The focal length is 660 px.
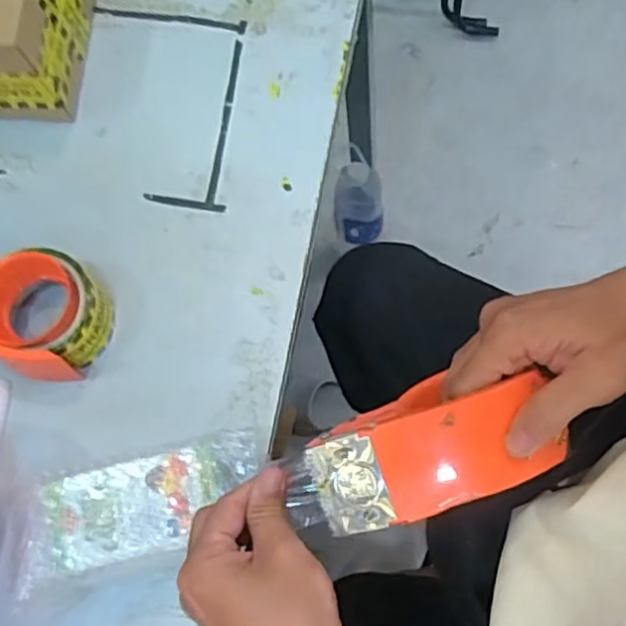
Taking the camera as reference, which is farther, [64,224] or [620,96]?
[620,96]

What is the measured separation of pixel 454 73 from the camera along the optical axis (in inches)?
60.40

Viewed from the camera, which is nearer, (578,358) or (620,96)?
(578,358)

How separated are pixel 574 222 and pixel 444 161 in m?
0.307

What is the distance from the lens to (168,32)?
2.285 ft

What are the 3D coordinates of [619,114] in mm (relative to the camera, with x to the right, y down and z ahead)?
(682, -431, 1469)

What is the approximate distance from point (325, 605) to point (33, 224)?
45.8 cm

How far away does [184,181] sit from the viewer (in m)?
0.642

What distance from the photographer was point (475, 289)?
2.136 ft

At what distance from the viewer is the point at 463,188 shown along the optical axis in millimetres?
1431

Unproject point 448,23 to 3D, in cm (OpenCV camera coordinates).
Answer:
(31.5, -64.2, 157.6)

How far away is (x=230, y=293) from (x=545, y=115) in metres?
1.130

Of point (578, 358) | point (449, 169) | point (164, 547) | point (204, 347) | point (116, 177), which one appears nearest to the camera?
point (578, 358)

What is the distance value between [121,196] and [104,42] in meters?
0.162

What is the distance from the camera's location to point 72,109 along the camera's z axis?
66.5 cm

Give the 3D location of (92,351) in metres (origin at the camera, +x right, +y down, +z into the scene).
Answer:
(-0.185, 0.036, 0.582)

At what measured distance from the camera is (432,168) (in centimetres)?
144.4

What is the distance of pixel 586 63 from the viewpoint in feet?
4.986

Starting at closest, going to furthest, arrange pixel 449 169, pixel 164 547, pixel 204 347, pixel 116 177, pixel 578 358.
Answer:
pixel 578 358
pixel 164 547
pixel 204 347
pixel 116 177
pixel 449 169

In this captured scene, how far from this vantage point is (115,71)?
0.687 meters

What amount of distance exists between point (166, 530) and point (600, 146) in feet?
4.368

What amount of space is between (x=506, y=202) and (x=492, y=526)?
3.627ft

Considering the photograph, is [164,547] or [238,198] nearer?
[164,547]
